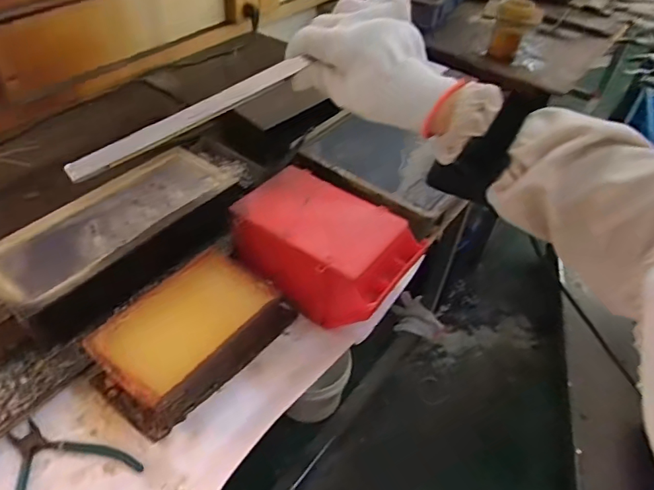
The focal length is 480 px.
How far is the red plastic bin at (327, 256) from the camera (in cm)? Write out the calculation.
Opposite edges: (247, 193), (380, 305)
True size ≈ 24.1 cm
Size in the image = √((380 − 247)² + (305 − 193)²) = 174 px
Distance = focal length × true size ÷ size in the image = 480 × 24.1 ÷ 174 = 66.5 cm
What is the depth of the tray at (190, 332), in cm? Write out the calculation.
Opposite edges: (108, 403), (255, 275)
True size ≈ 24.0 cm
Size in the image = √((255 − 108)² + (403 − 275)²) = 195 px
Distance = focal length × true size ÷ size in the image = 480 × 24.0 ÷ 195 = 59.1 cm
